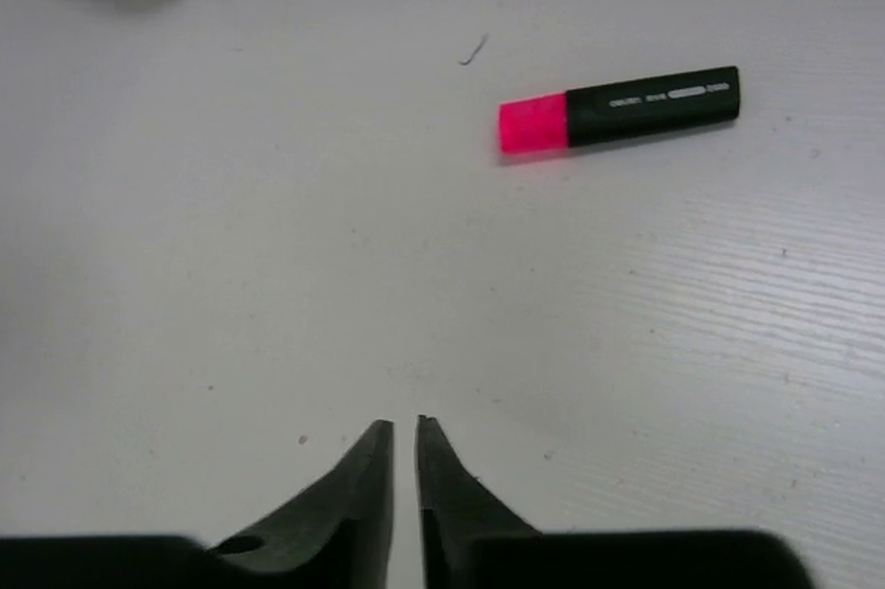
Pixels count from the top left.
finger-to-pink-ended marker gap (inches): 7.7
